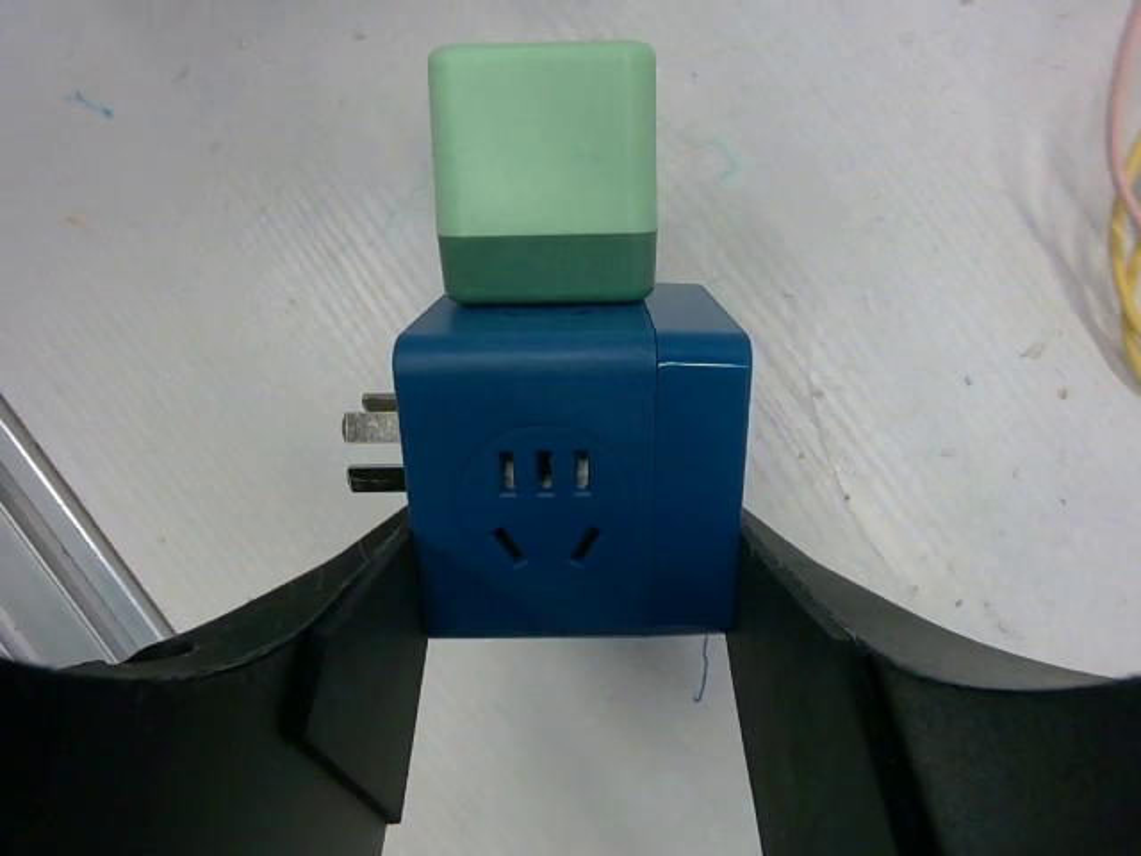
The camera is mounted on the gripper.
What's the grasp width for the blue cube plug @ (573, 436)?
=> Edge to edge, the blue cube plug @ (573, 436) spans 5.6 centimeters.
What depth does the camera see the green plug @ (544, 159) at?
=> The camera is separated from the green plug @ (544, 159) by 12.3 centimeters.
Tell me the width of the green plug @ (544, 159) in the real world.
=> Measured across, the green plug @ (544, 159) comes to 3.9 centimeters.
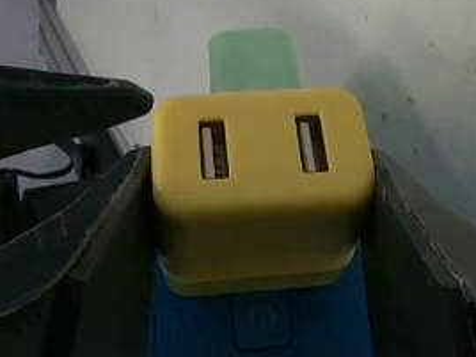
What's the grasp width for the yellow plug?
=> Edge to edge, the yellow plug spans 3.9 centimeters.
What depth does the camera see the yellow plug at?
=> The camera is separated from the yellow plug by 12.4 centimeters.
